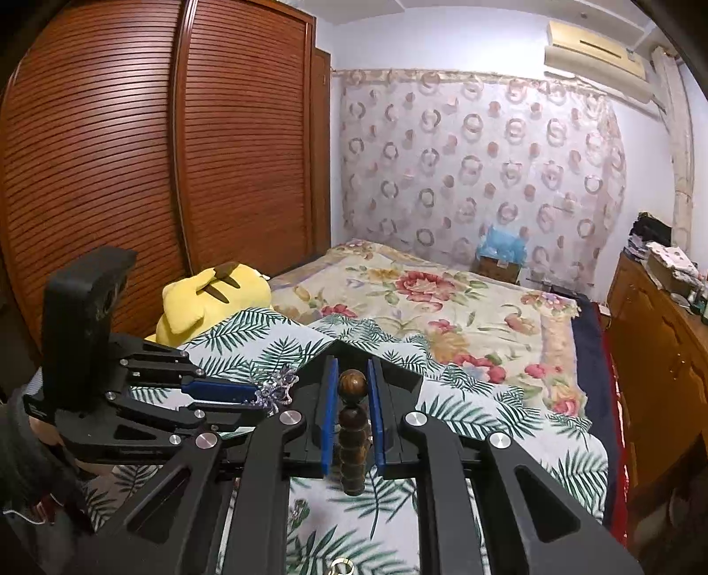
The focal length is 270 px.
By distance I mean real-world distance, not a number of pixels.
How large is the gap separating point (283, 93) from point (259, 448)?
1.364m

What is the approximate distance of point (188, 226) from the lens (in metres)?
0.820

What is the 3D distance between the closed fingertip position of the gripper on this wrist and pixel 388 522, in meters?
0.193

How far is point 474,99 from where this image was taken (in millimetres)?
1406

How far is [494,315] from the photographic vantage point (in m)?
1.010

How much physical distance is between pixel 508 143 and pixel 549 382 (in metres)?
1.627

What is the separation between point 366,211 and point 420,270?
43.44 inches

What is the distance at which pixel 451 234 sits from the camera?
1.965 metres

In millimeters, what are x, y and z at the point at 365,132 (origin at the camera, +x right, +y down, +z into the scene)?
(104, -1344, 1924)

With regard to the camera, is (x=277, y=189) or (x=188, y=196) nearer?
(x=188, y=196)

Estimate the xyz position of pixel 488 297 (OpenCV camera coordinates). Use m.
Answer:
(0.609, -0.004, 1.119)

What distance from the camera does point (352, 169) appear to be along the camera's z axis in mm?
2131

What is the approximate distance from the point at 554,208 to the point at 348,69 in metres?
1.981

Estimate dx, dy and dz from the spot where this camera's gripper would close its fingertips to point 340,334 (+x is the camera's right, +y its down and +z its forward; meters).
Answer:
(-0.038, 0.076, 0.718)

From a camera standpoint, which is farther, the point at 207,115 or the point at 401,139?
the point at 401,139

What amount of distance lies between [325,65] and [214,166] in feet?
5.342

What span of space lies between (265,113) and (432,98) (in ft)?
4.364

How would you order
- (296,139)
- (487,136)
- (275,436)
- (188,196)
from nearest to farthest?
(275,436), (188,196), (296,139), (487,136)

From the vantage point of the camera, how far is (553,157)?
129.8cm

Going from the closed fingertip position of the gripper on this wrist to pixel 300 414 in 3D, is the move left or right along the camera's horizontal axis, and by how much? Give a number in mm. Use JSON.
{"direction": "left", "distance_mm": 18}

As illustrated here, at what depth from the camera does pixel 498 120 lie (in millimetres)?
1397

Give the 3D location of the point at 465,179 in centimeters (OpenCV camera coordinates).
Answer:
(82.0, -86.6, 173.0)

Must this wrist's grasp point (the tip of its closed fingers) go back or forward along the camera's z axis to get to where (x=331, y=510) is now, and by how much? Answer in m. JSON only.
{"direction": "forward", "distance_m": 0.079}

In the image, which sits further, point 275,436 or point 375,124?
point 375,124

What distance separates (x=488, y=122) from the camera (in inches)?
56.98

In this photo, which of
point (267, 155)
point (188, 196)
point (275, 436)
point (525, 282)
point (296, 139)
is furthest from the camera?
point (525, 282)

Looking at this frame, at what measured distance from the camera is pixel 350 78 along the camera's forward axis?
1738mm
